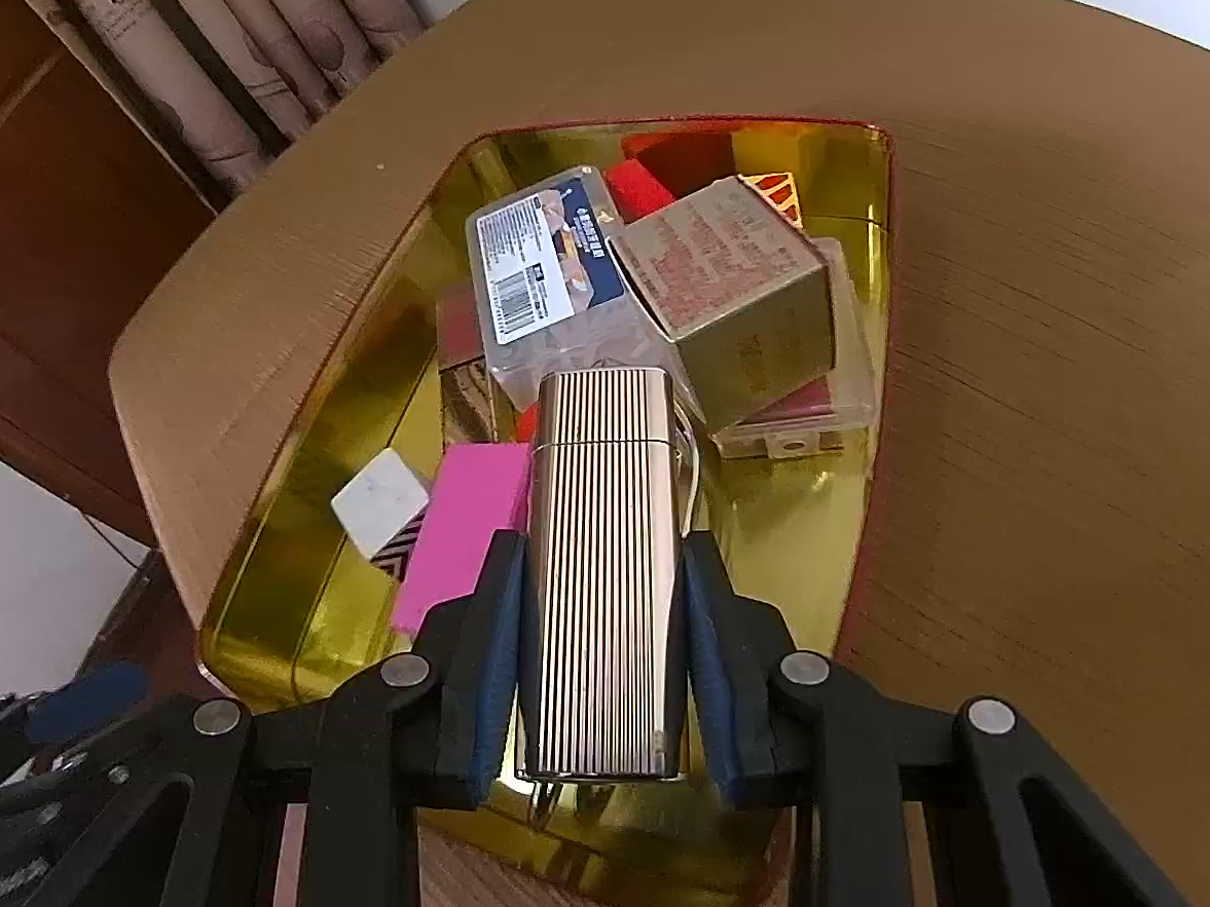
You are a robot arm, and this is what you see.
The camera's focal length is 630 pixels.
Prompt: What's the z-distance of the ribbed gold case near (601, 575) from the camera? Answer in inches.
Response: Roughly 3.9 inches.

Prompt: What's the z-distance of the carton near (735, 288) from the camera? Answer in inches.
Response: Roughly 5.6 inches.

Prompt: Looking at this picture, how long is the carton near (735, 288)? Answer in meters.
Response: 0.059 meters, roughly.

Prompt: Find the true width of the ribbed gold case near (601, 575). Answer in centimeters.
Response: Something like 2.4 centimeters.

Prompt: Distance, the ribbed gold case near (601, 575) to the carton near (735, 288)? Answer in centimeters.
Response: That's roughly 7.5 centimeters.

